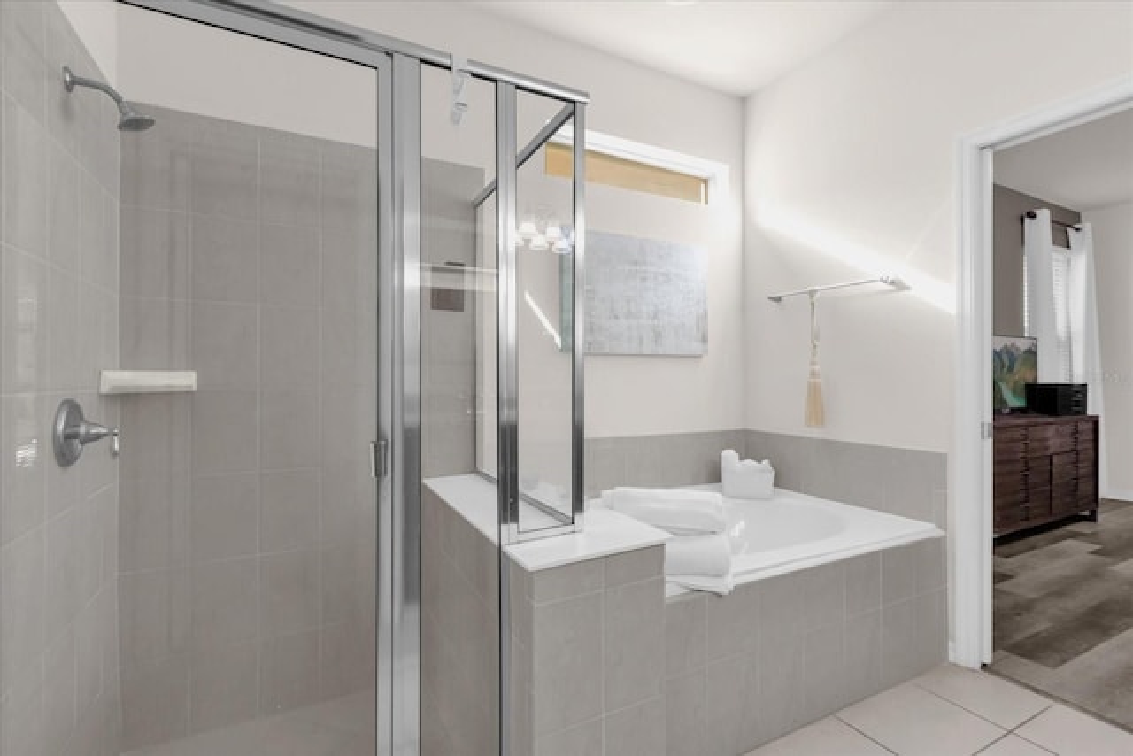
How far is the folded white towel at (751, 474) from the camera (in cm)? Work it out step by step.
Endpoints: (720, 474), (775, 474)
Physical size ≈ 27.6 cm
Size in the image = 775 - 720 = 55 px
Focal length ≈ 560 px
Distance = focal length · physical size / size in the image = 560 · 27.6 / 55 = 281.0 cm
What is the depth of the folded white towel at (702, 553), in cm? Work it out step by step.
Endpoints: (664, 559), (732, 555)
Physical size ≈ 20.3 cm
Size in the image = √((732 - 664)² + (559 - 555)²) = 68 px
Distance = focal length · physical size / size in the image = 560 · 20.3 / 68 = 167.2 cm
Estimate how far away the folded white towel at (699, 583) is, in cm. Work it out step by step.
Endpoints: (665, 582), (734, 580)
Physical size ≈ 20.0 cm
Size in the image = √((734 - 665)² + (582 - 580)²) = 69 px
Distance = focal length · physical size / size in the image = 560 · 20.0 / 69 = 162.3 cm
